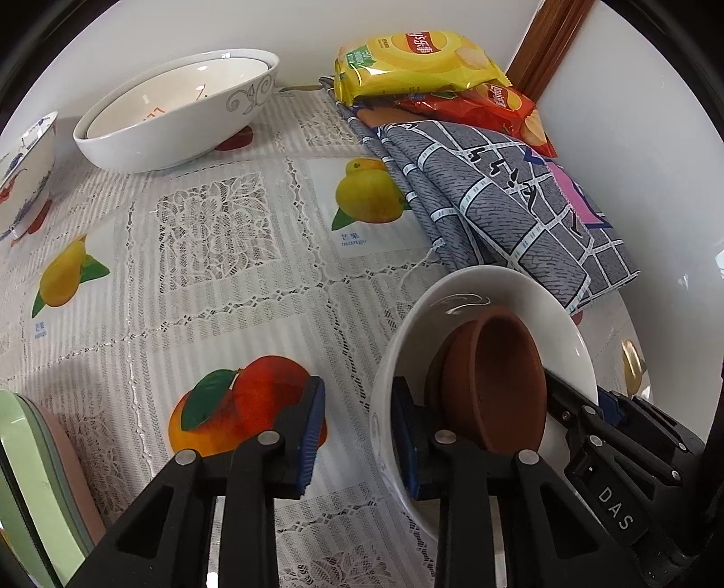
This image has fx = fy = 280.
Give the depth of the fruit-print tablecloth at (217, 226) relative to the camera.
That's 0.158 metres.

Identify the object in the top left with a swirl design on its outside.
It is a white bowl with a grey swirl design.

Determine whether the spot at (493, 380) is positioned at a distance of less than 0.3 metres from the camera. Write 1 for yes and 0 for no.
1

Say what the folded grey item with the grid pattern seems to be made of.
Woven fabric

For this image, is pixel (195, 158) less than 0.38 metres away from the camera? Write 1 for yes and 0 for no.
1

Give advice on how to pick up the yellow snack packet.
Grip it gently so that the packet doesn't burst and its contents aren't crushed.

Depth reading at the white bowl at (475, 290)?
About 0.114 metres from the camera.

